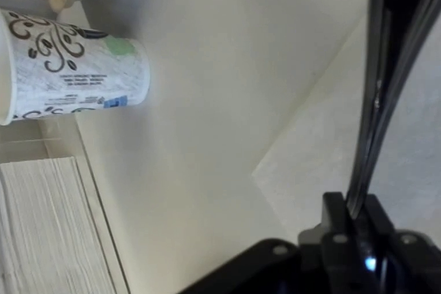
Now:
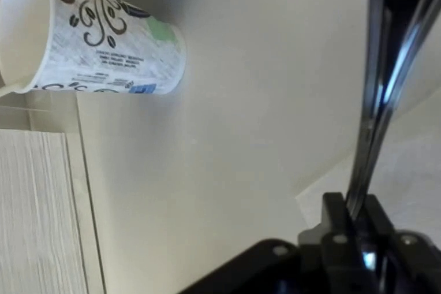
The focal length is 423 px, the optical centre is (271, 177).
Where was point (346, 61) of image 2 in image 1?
[269, 38]
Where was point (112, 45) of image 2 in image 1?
[74, 68]
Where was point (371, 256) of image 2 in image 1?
moved
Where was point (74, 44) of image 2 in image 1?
[37, 73]
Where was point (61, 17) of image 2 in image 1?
[19, 52]
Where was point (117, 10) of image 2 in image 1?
[73, 36]
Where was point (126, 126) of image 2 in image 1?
[117, 139]
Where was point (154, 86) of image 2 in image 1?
[125, 97]
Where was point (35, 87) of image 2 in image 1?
[15, 117]
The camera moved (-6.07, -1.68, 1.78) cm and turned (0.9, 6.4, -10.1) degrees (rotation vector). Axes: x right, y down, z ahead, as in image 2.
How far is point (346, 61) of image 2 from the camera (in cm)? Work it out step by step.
Same point in image 1: (269, 38)
Lens distortion: small
Without the rotation = (269, 38) rotated by (-0.9, -6.4, 10.1) degrees = (246, 42)
Parallax in x = 246 − 346 = -100 px
Pixels from centre = 246 − 271 = -25 px
Depth = (focal length × move right − pixels from centre × move ahead) / parallax = (423 × (-6.07) − (-25) × 1.78) / (-100) = (-2567.61 − (-44.5)) / (-100) = -2523.11 / (-100) = 25.2 cm
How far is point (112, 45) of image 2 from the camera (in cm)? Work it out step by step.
Same point in image 1: (74, 68)
Lens distortion: small
Without the rotation = (74, 68) rotated by (-0.9, -6.4, 10.1) degrees = (38, 30)
Parallax in x = 38 − 112 = -74 px
Pixels from centre = 38 − 271 = -233 px
Depth = (focal length × move right − pixels from centre × move ahead) / parallax = (423 × (-6.07) − (-233) × 1.78) / (-74) = (-2567.61 − (-414.74)) / (-74) = -2152.87 / (-74) = 29.1 cm
